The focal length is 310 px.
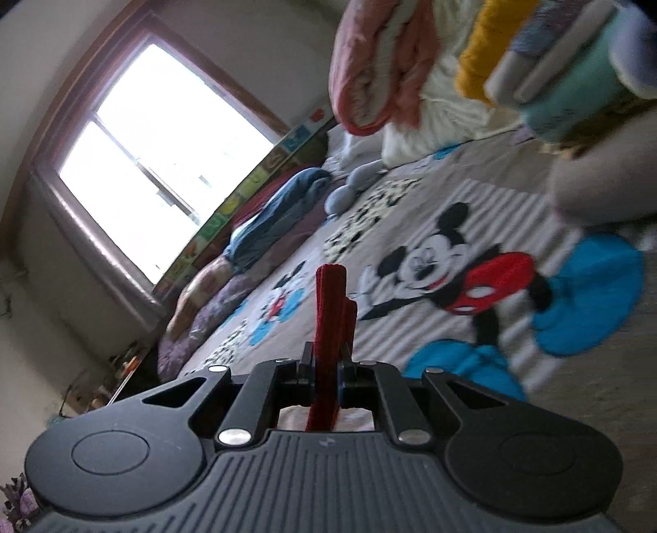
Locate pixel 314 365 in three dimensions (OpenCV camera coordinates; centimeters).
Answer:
(-0.4, 3.2, 10.9)

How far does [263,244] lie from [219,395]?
3.933ft

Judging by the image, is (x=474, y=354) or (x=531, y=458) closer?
(x=531, y=458)

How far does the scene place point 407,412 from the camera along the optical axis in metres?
0.066

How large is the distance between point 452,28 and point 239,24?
1.547m

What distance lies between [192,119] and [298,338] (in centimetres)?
170.8

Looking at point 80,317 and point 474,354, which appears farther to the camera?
point 80,317

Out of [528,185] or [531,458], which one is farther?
[528,185]

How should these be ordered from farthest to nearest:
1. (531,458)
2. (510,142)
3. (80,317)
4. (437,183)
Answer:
1. (80,317)
2. (437,183)
3. (510,142)
4. (531,458)

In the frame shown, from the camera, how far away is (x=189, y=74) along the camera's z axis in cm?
146.7

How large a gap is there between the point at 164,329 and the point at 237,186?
3.299 feet

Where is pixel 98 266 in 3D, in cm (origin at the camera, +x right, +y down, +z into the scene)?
(-143.0, -6.4, 154.8)

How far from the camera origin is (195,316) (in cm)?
141.1

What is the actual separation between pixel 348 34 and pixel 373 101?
0.197 meters

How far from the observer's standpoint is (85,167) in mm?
1533

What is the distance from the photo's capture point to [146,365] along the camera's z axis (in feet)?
6.124

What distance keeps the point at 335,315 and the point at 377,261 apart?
1.172 ft

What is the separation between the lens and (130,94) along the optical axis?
1442 mm

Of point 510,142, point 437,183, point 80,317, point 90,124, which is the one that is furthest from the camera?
point 80,317

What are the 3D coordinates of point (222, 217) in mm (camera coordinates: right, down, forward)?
(-569, -329, 1620)

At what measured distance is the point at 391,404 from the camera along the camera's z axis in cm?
7.0

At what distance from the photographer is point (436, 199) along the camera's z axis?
447 mm

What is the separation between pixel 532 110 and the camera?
0.171 metres
